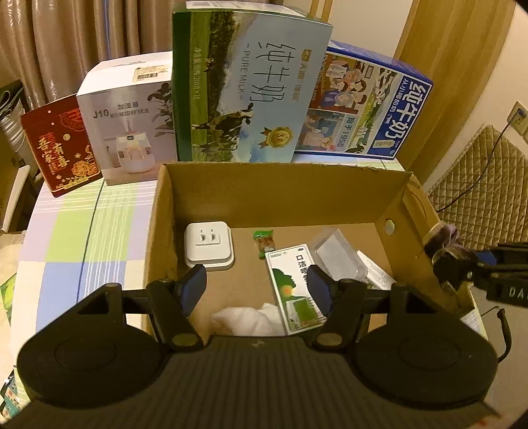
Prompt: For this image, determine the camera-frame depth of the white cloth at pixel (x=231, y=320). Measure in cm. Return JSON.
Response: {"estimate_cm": 24.0}

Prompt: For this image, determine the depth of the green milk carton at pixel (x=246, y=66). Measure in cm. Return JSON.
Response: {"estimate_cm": 27.4}

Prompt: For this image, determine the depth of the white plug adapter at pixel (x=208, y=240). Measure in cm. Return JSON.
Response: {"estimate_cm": 30.6}

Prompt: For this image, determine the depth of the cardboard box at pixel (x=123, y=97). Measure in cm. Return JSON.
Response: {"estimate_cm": 25.8}

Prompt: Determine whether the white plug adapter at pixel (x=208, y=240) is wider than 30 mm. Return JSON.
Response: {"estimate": true}

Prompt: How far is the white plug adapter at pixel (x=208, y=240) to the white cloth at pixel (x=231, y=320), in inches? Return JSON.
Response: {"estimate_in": 4.3}

